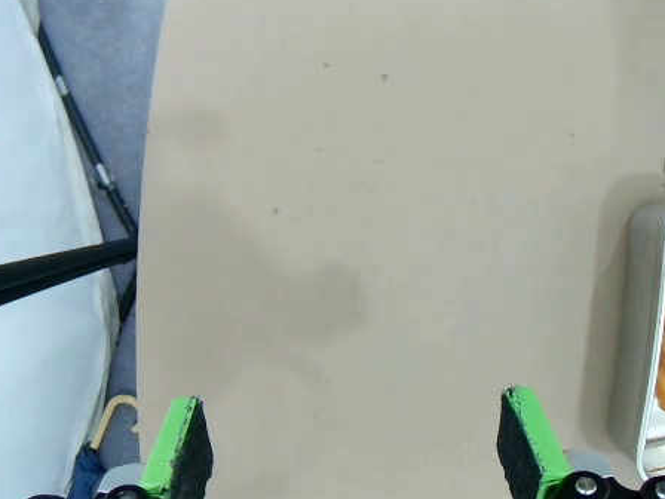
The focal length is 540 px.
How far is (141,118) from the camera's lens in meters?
1.170

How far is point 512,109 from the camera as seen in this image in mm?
296

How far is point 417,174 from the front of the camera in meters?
0.298

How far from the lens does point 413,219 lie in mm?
301

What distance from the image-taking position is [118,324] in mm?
1151

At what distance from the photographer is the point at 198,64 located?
0.949 ft

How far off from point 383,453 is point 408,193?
0.158m

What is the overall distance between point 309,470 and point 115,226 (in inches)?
39.99

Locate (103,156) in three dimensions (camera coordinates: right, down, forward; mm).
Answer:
(-543, -218, 1185)

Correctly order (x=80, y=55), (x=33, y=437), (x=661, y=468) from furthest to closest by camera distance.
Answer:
(x=80, y=55)
(x=33, y=437)
(x=661, y=468)

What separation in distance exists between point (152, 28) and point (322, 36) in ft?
3.404

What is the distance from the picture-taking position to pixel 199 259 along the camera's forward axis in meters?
0.299

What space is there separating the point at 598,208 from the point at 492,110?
0.298ft

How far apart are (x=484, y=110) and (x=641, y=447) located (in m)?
0.221

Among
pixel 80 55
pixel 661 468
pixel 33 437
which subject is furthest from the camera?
pixel 80 55

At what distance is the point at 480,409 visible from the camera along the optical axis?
31.3 centimetres

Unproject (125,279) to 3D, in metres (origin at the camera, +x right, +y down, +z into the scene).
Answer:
(-0.468, 0.066, 1.157)

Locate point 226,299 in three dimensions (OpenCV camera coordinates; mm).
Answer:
(-61, 28, 302)

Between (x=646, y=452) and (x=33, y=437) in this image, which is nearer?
(x=646, y=452)

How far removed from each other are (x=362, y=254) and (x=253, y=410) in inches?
4.45

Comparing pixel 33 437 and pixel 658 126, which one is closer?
pixel 658 126

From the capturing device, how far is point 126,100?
116.9 cm
